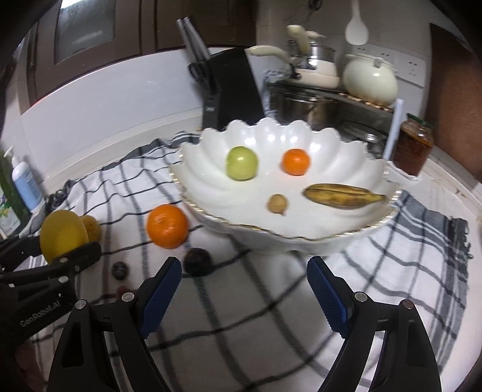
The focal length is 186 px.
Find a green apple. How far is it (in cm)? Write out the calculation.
Position in the image: (241, 162)
Opposite edges: (239, 181), (243, 146)
Size in the image = sqrt((243 - 239)^2 + (181 - 146)^2) = 35 px
Real size: about 5.0 cm
Depth = focal length * real size / size in the image = 186 * 5.0 / 35 = 26.6 cm
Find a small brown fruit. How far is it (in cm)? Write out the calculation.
Position in the image: (277, 204)
Opposite edges: (274, 213), (281, 194)
Size in the image = sqrt((281 - 274)^2 + (213 - 194)^2) = 20 px
Real size: about 2.2 cm
Depth = focal length * real size / size in the image = 186 * 2.2 / 20 = 20.5 cm
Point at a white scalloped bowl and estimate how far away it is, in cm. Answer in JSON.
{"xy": [346, 238], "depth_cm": 10.9}
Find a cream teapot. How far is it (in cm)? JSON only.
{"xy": [370, 80], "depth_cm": 28.6}
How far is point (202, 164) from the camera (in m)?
0.26
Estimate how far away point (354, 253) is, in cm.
17.9
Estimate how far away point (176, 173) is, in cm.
18.8
